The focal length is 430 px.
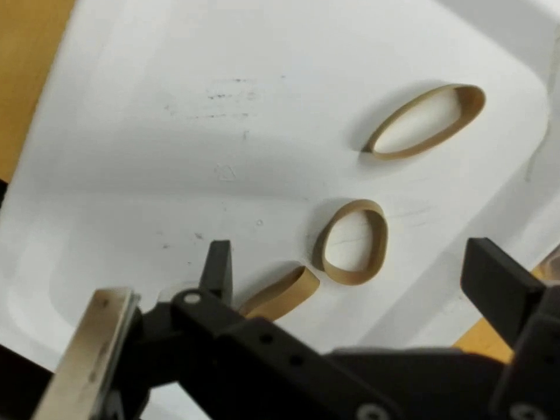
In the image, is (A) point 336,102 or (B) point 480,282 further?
(A) point 336,102

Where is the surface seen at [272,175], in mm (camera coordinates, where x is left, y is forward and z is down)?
(4, 227, -18)

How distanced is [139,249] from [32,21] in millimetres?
244

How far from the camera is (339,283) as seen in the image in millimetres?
248

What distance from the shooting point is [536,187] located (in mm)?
214

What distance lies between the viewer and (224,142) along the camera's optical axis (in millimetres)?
222

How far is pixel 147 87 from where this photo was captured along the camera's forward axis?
0.215m

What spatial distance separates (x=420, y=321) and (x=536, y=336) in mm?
165

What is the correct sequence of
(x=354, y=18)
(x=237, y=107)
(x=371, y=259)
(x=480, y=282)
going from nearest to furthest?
(x=480, y=282)
(x=354, y=18)
(x=237, y=107)
(x=371, y=259)

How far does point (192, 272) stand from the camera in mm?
254

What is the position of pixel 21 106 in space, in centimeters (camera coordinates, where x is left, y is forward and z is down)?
(23.3, 38.3, -9.4)

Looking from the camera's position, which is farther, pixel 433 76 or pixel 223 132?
pixel 223 132

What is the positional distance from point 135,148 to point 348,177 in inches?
4.50

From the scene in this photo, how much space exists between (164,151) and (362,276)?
0.420ft

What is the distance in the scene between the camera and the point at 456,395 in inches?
3.33

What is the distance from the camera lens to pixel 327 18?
19.6cm

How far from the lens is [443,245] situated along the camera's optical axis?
23.2 cm

